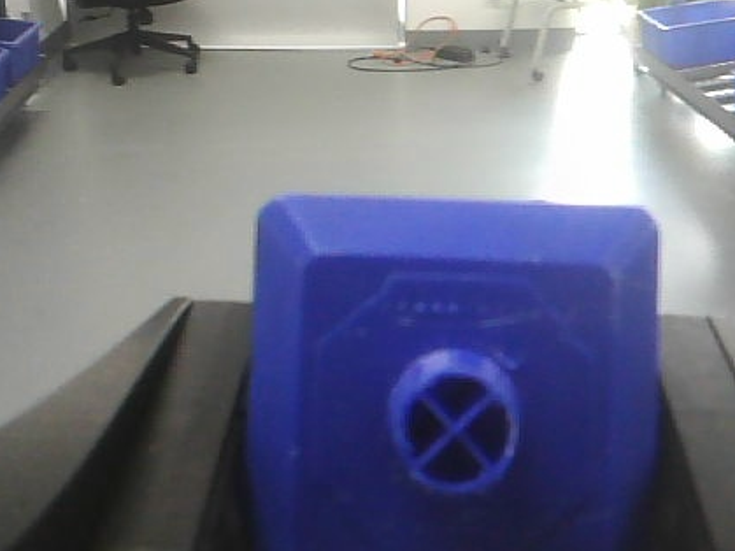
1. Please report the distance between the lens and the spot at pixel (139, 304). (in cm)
It's about 214.1 centimeters away.
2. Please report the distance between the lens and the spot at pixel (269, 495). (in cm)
It's about 9.3 centimeters away.
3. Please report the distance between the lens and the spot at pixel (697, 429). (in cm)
It's about 8.6 centimeters away.
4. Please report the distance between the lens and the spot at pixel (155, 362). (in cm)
It's about 9.7 centimeters away.
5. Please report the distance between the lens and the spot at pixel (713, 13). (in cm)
It's about 328.0 centimeters away.
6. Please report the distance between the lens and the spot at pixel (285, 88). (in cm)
It's about 364.8 centimeters away.
